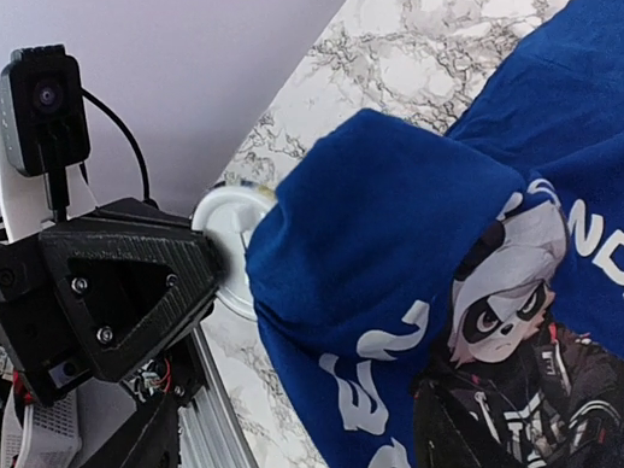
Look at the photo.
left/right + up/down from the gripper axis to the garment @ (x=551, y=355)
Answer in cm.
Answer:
Right: 14.3 centimeters / down: 6.9 centimeters.
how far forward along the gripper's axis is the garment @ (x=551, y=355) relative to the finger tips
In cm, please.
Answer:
6.8 centimeters.
